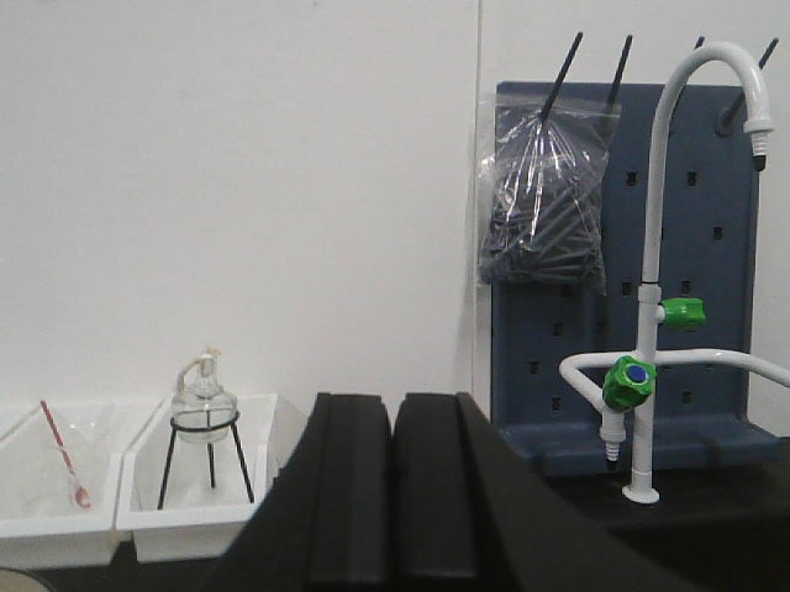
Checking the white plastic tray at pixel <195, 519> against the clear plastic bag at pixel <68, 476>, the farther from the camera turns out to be the clear plastic bag.
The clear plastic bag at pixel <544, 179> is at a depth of 32.5 in.
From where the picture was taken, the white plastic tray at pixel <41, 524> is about 25.4 in away.
